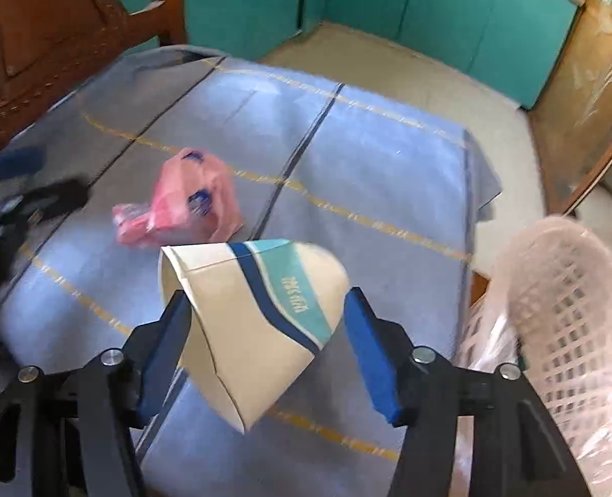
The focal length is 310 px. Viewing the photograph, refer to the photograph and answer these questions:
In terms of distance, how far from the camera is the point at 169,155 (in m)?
0.264

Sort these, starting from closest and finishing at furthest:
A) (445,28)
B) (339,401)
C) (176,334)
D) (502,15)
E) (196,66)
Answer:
(176,334) → (339,401) → (196,66) → (502,15) → (445,28)

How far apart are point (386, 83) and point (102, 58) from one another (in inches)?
47.89

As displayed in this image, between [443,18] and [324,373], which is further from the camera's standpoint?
[443,18]

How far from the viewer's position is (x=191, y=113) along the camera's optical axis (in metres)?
0.298

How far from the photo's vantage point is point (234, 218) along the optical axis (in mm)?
219

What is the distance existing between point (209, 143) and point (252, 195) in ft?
0.261

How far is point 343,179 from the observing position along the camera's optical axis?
0.268 m

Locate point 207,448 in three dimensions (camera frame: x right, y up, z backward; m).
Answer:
(-0.053, -0.120, -0.151)

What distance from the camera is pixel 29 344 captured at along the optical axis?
0.156m

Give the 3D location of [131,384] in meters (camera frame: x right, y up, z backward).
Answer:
(-0.042, -0.035, -0.064)

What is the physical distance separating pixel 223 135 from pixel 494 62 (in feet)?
5.360

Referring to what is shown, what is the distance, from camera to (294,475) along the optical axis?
148 millimetres

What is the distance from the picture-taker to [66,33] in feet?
0.588

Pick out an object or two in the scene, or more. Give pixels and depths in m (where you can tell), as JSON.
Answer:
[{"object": "crushed paper cup", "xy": [259, 319], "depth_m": 0.125}, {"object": "pale pink lattice basket", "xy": [575, 334]}]

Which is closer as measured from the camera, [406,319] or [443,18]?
[406,319]

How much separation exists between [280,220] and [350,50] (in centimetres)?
143.4

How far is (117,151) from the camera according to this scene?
0.855 feet
